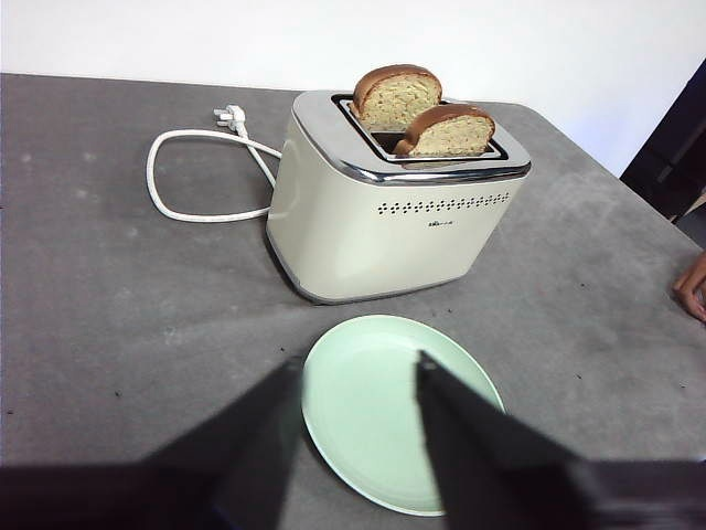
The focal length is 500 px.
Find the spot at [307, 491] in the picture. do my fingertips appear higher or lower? higher
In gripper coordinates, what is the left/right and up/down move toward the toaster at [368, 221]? right by 7 millimeters; down by 49 millimeters
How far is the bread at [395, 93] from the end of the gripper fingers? 413 millimeters
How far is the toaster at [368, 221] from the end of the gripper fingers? 325 millimeters
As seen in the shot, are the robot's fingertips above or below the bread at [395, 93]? below
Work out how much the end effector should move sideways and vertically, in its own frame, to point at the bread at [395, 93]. right by 34 millimeters; up by 58 millimeters
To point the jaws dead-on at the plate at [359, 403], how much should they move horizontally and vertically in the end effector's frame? left by 2 millimeters; down by 210 millimeters
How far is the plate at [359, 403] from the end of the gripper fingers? 345 millimeters
